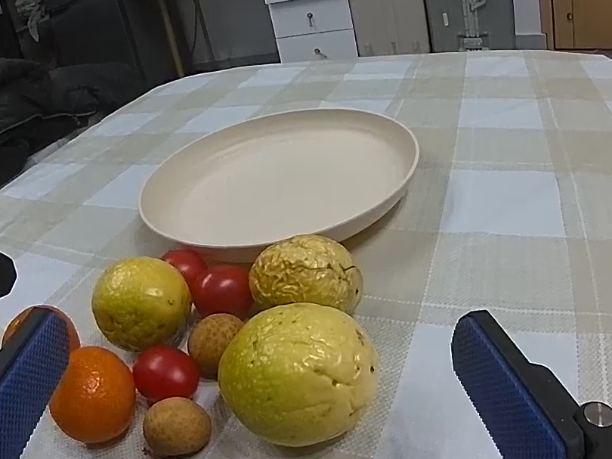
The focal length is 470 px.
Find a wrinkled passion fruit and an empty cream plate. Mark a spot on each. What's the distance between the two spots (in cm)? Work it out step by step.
Wrinkled passion fruit: at (306, 274), depth ≈ 19.4 cm
Empty cream plate: at (278, 179), depth ≈ 35.8 cm
Gap across the image ≈ 4.3 cm
Depth gap = 35.8 − 19.4 = 16.4 cm
Straight-line distance = √(gap across the image² + depth gap²) = √(4.3² + 16.4²) = 17.0 cm
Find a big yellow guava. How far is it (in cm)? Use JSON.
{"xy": [297, 372], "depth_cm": 13.8}
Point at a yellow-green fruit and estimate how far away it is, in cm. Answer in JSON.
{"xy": [142, 302], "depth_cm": 20.0}
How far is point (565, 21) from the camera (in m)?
2.437
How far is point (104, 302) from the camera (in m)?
0.204
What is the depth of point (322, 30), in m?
2.321
